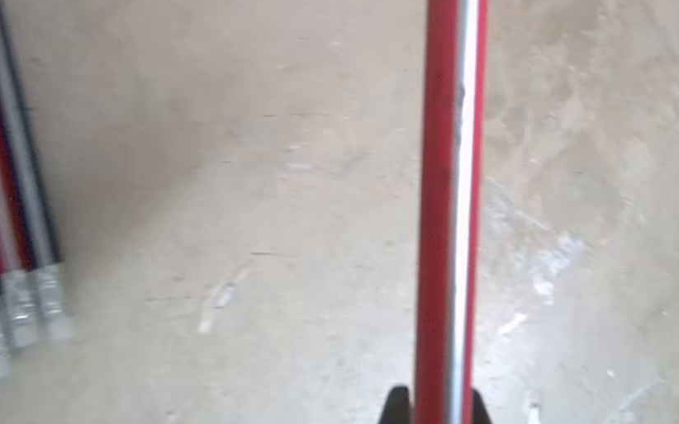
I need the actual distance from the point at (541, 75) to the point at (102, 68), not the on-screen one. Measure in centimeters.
16.2 cm
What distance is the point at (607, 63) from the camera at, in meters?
Maybe 0.227 m.
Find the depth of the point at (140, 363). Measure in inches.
Somewhere near 7.3 in.
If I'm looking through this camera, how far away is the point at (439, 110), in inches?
2.3 in.
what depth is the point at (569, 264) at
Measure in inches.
It's about 8.7 in away.
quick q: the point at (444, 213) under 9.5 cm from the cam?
yep
